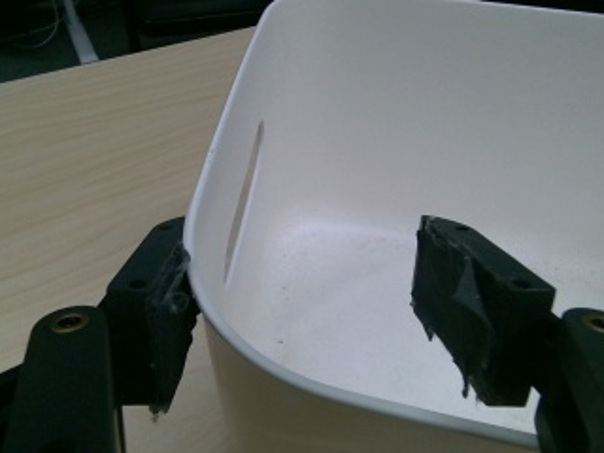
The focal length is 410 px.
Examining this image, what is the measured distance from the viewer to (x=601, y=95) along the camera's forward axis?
0.230 meters

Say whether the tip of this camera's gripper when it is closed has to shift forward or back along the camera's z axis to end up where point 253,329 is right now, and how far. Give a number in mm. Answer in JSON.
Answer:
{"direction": "forward", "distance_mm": 110}

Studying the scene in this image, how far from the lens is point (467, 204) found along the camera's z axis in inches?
10.61

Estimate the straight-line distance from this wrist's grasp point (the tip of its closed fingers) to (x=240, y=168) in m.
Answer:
0.072

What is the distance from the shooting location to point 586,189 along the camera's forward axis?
25.7cm

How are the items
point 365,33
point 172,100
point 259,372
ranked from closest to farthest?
point 259,372 → point 365,33 → point 172,100

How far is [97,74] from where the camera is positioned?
1.312ft

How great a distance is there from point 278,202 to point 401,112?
90mm

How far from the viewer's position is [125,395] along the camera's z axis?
71 mm

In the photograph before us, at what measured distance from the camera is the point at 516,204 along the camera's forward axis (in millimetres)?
268

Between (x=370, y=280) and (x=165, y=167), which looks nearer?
(x=370, y=280)

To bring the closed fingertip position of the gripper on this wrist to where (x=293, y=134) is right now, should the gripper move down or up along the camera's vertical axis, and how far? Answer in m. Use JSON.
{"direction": "up", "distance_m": 0.061}

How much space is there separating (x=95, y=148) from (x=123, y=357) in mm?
303

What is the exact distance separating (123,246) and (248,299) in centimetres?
9.8

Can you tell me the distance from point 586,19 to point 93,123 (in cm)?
35.0

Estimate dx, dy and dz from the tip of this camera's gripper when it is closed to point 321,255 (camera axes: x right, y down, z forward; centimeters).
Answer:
(1.0, 1.1, 15.1)

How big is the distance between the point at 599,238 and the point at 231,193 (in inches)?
9.47

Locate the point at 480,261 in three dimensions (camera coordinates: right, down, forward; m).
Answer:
(0.035, 0.007, 0.083)

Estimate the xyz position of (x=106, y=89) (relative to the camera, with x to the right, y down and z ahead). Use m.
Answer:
(-0.189, -0.133, 0.384)

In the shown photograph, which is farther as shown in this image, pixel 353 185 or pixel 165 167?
pixel 165 167

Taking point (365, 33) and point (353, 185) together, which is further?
point (353, 185)

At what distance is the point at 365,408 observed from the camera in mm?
66

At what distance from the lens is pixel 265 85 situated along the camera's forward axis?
0.198 m

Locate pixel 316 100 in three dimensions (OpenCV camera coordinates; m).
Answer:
(0.008, -0.072, 0.236)

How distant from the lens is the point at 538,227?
27.3 centimetres

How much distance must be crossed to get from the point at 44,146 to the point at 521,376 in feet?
1.180

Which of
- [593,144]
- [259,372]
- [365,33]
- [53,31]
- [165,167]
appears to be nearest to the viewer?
[259,372]
